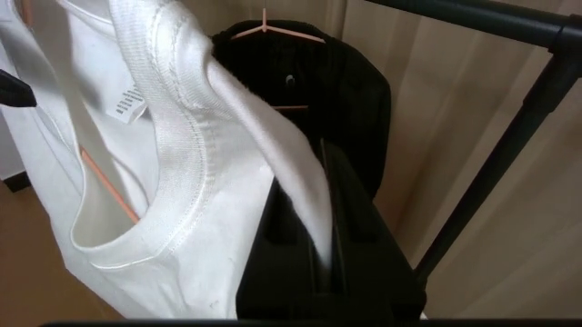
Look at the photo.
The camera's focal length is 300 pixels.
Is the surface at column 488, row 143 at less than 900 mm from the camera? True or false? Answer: true
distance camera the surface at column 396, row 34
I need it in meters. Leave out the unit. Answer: 0.636
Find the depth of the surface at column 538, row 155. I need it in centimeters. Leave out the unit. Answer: 57.1
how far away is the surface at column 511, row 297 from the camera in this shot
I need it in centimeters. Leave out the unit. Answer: 77.3
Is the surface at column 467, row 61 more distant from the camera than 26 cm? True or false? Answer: true
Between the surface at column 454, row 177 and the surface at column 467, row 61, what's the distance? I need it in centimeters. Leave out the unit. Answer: 28.2
